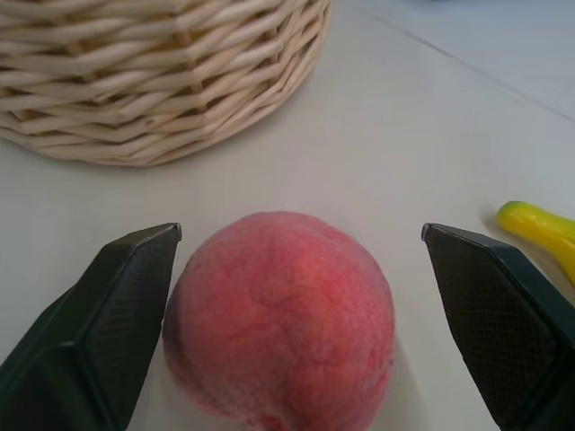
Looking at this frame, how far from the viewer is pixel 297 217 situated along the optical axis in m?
0.09

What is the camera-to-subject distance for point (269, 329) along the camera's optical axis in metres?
0.07

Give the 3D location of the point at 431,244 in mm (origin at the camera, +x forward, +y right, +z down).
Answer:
(96, 40, 8)

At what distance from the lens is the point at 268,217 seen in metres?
0.09

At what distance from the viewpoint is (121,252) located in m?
0.07

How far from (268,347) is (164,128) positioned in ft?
0.33

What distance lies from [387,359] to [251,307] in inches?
1.29

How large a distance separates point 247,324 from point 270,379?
1.1 centimetres

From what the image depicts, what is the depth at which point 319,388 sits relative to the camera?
0.218ft

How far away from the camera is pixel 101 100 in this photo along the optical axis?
0.12m

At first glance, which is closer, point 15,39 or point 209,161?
point 15,39

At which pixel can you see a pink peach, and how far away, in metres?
(283, 337), 0.070 metres

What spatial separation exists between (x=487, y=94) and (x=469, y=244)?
0.615 feet

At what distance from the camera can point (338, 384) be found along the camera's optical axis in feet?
0.22

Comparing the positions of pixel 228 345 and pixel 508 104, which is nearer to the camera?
pixel 228 345

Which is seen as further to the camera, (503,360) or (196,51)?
(196,51)

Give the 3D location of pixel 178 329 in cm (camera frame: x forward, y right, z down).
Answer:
(8.3, -2.5, 2.7)

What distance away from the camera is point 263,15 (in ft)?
0.40
